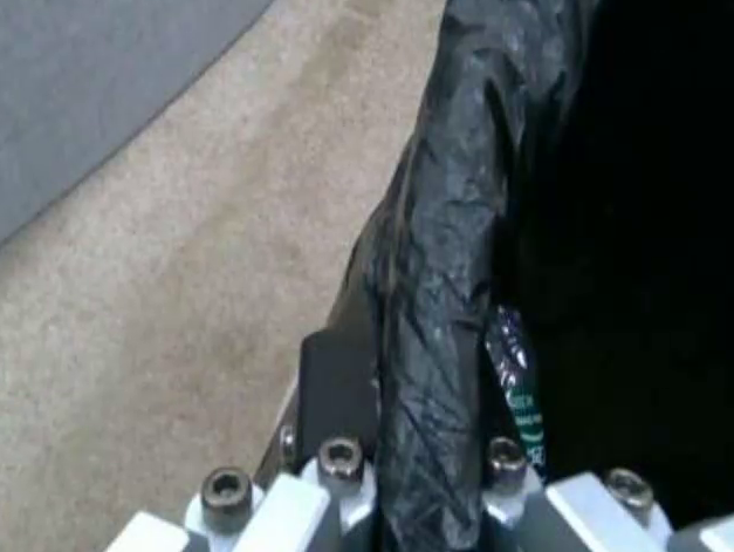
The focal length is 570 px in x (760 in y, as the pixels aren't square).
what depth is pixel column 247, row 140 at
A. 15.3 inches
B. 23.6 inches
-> B. 23.6 inches
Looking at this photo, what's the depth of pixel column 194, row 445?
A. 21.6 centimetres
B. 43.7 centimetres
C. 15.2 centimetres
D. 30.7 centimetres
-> B. 43.7 centimetres
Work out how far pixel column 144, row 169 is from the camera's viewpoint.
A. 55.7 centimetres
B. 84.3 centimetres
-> A. 55.7 centimetres
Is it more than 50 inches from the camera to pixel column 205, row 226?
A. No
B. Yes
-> A. No
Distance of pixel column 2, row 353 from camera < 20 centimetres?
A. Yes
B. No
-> B. No
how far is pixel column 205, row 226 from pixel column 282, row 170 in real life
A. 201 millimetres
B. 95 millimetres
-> B. 95 millimetres
